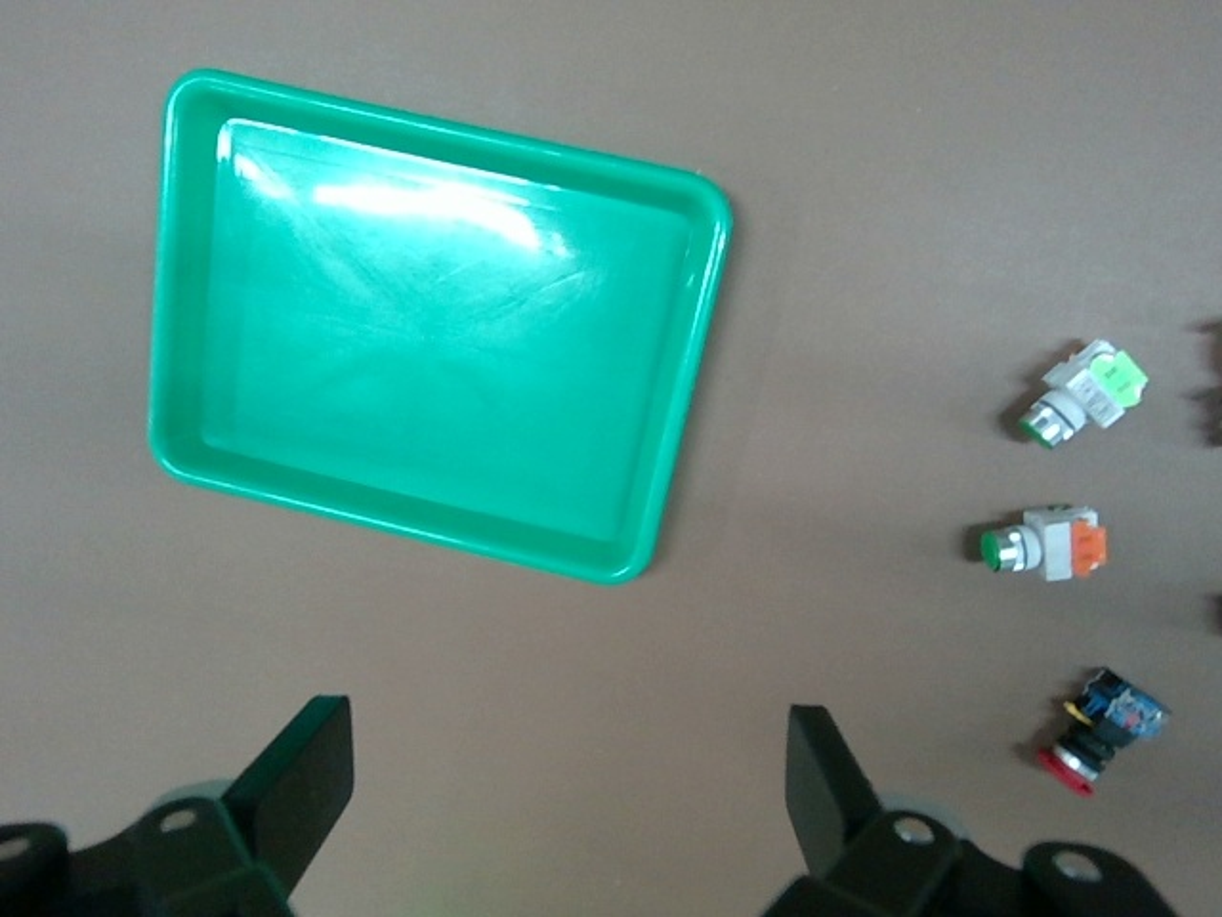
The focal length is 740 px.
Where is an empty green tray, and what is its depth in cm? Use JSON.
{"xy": [442, 325], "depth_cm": 46.8}
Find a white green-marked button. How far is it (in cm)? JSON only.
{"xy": [1087, 392], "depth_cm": 41.9}
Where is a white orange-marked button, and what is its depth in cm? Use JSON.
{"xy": [1045, 547], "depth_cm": 44.3}
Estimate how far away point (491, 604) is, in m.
0.513
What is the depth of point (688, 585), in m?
0.498
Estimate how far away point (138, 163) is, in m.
0.459
